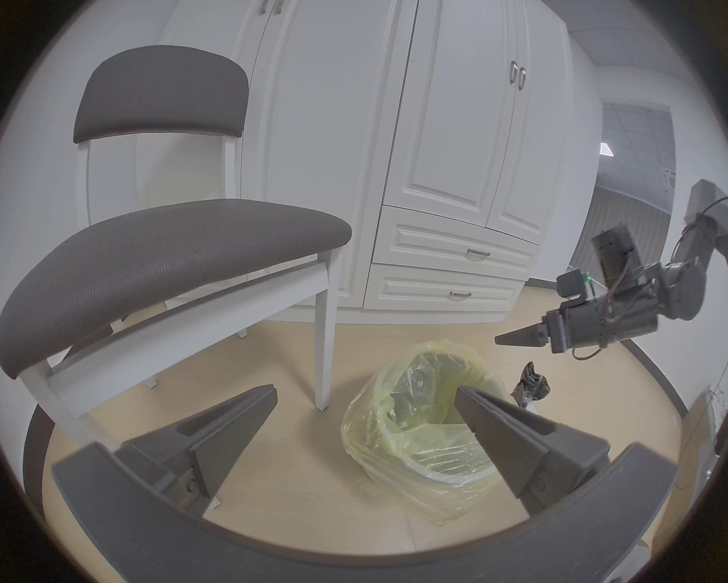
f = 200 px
Give the depth of pixel (453,421) relative to the camera. Measure in inches. Digits only. 12.3
Give the depth of pixel (291,321) relative to the camera. Measure in inches. Digits only. 27.6
Give the depth of pixel (433,265) relative to the camera. Measure in inches. Digits only. 26.2
Give the depth of pixel (348,274) relative to the camera. Measure in inches. Digits only. 25.0
Give the depth of pixel (513,300) relative to the camera. Measure in inches. Digits only. 33.2
Give the depth of pixel (410,466) relative to the camera. Measure in inches. Digits only. 6.6
